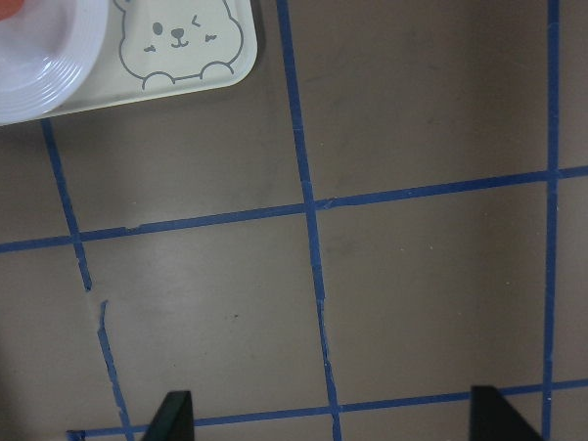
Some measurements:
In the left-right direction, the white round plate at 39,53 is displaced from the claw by 10.2 inches left.
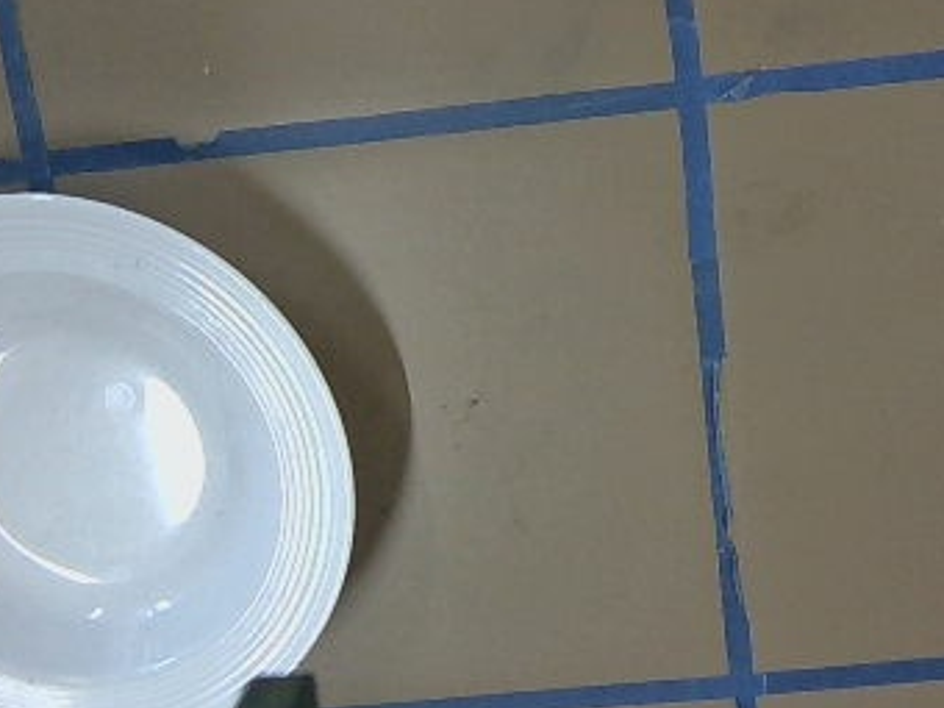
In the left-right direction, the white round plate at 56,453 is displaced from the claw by 9.0 inches left.
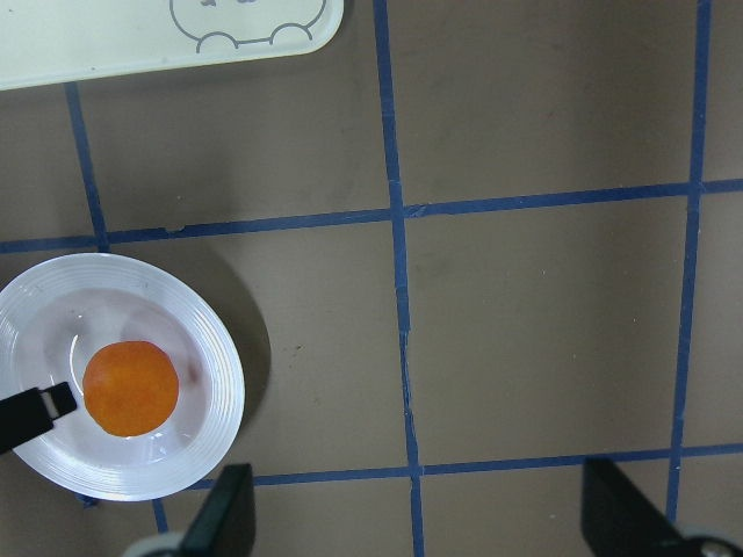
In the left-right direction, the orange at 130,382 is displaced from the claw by 8.1 inches left.
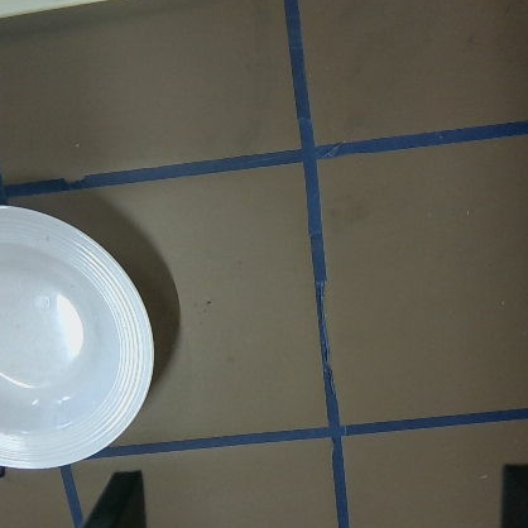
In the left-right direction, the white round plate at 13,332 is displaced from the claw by 9.1 inches left.
